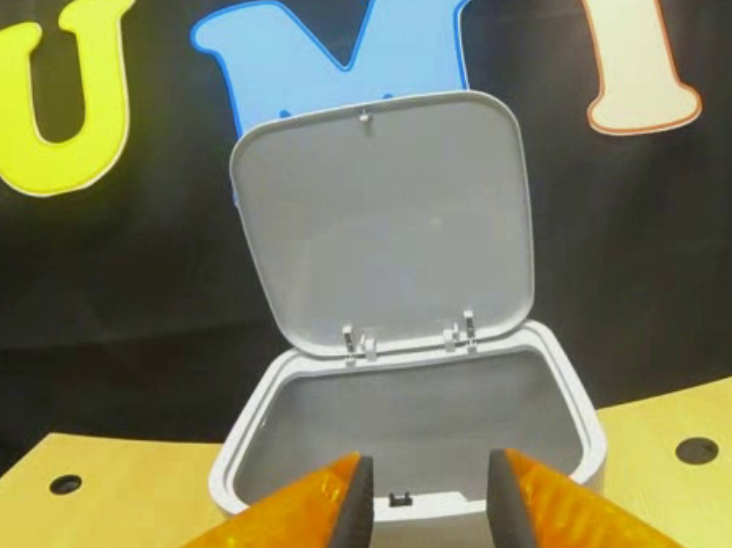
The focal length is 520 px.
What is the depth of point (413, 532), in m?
0.211
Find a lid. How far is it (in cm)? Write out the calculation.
Location: (380, 188)
Endpoints: (250, 249), (528, 203)
Size in the image = √((528 − 250)² + (249 − 203)²) = 282 px
Physical size ≈ 19.4 cm
Depth = focal length × physical size / size in the image = 520 × 19.4 / 282 = 35.8 cm
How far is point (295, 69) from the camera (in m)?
0.584
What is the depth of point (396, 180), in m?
0.332
